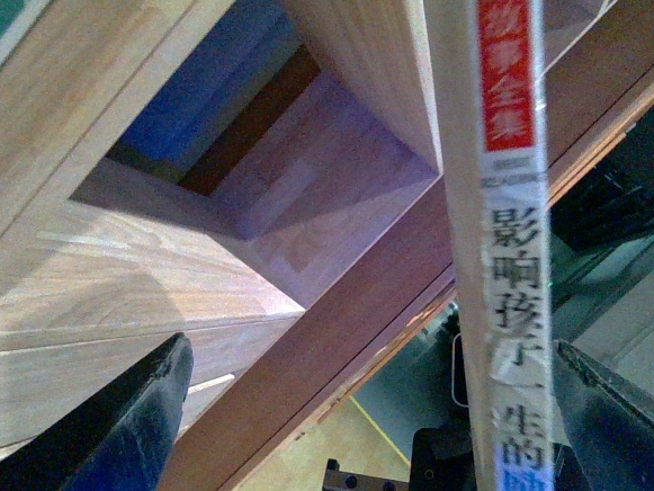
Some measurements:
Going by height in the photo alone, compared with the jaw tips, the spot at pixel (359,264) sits higher.
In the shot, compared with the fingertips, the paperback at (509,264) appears higher.
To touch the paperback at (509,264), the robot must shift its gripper 0.8 inches right, 1.3 inches up and 0.6 inches back.
